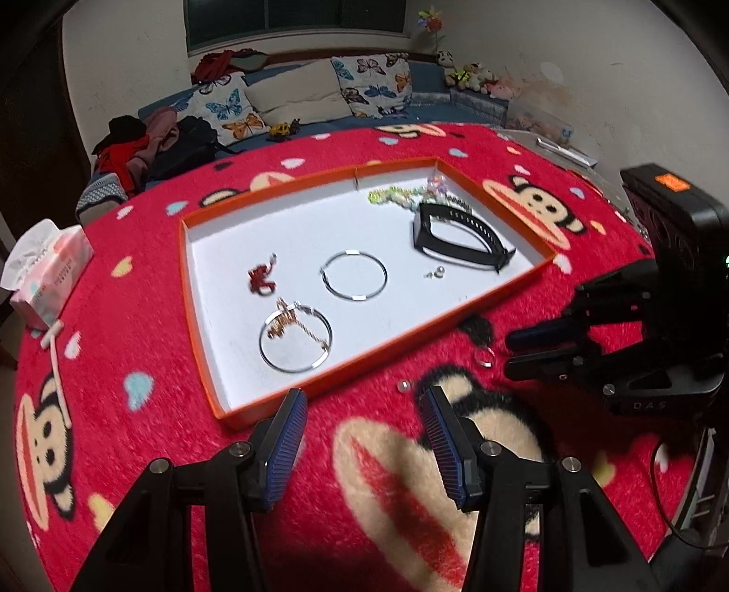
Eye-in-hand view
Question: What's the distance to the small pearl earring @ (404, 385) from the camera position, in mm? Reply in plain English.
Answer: The distance from the camera to the small pearl earring @ (404, 385) is 169mm.

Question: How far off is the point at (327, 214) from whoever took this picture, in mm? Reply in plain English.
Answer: The camera's distance to the point at (327, 214) comes out to 271mm.

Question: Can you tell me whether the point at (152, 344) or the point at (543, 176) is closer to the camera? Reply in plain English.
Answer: Between the point at (543, 176) and the point at (152, 344), the nearer to the camera turns out to be the point at (152, 344).

